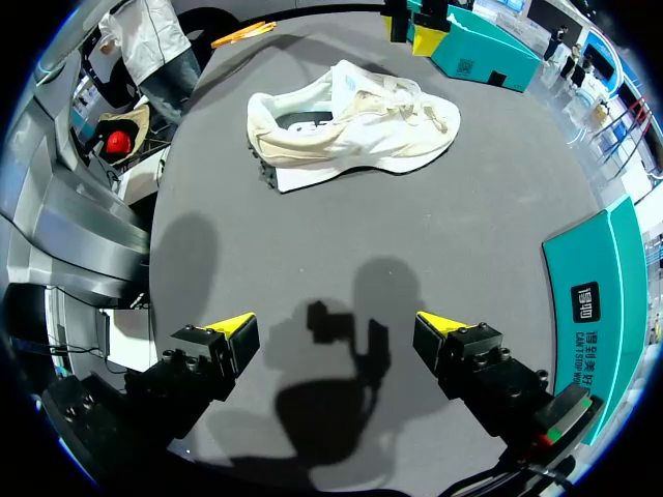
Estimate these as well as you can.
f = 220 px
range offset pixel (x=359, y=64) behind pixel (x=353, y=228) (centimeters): 11.1
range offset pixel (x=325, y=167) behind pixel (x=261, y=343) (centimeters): 4.3
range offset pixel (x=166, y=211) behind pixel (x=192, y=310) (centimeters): 4.8
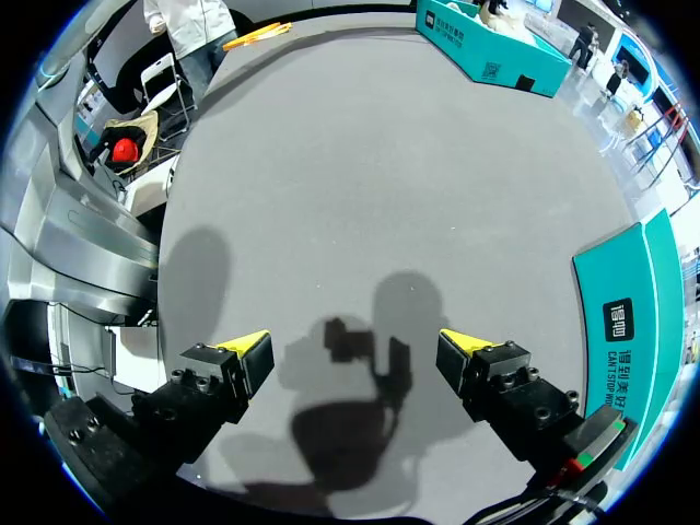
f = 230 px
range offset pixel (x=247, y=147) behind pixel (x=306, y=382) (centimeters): 10.2
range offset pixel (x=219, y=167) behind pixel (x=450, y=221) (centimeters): 4.9
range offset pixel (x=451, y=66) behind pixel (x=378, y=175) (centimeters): 8.9
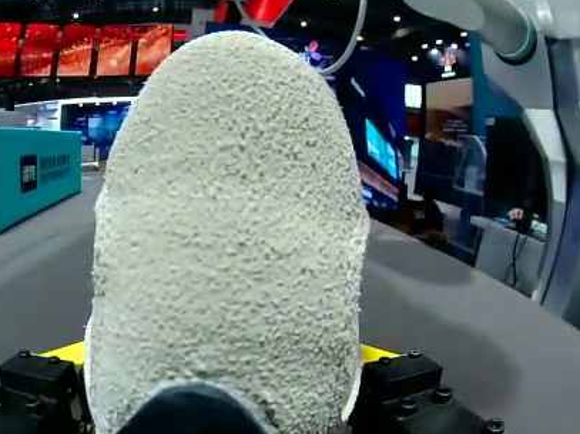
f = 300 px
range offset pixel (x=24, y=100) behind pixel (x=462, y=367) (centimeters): 346.9
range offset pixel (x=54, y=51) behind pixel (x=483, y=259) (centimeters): 266.2
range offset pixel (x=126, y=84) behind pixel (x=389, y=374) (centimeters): 454.2
